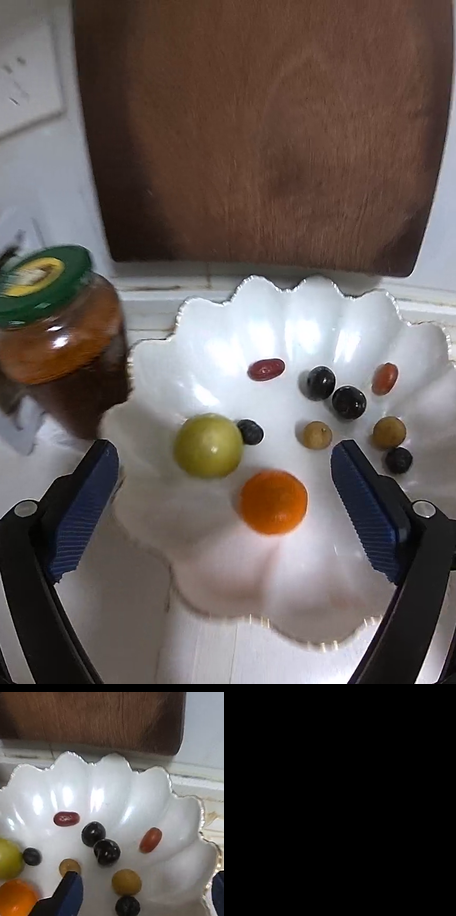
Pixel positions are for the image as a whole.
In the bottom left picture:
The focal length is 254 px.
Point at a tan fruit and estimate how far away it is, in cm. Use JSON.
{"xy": [126, 881], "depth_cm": 22.8}
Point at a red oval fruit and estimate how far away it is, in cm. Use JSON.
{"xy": [66, 818], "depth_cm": 29.6}
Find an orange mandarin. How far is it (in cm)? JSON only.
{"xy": [17, 898], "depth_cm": 19.7}
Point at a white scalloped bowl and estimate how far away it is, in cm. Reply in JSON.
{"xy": [103, 779], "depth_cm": 30.7}
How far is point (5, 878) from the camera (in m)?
0.235
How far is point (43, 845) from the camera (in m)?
0.284
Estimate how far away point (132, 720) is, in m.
0.238
